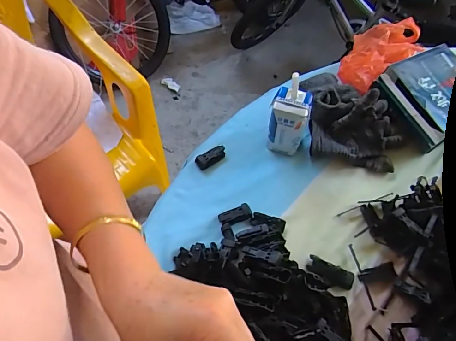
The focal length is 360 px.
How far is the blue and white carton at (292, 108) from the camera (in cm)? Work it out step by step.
Endpoints: (297, 72), (280, 152)
Real size ≈ 11.8 cm
Size in pixels = √((297 - 280)² + (152 - 72)²) = 82 px
Distance from the camera = focal length × real size / size in pixels = 360 × 11.8 / 82 = 51.8 cm
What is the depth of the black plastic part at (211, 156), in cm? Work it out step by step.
Endpoints: (196, 164), (224, 148)
Real size ≈ 5.0 cm
Size in pixels = √((224 - 196)² + (164 - 148)²) = 32 px
Distance from the camera = focal length × real size / size in pixels = 360 × 5.0 / 32 = 56.2 cm
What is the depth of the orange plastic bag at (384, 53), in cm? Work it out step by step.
Endpoints: (339, 79), (416, 23)
Real size ≈ 16.5 cm
Size in pixels = √((416 - 339)² + (79 - 23)²) = 95 px
Distance from the camera = focal length × real size / size in pixels = 360 × 16.5 / 95 = 62.5 cm
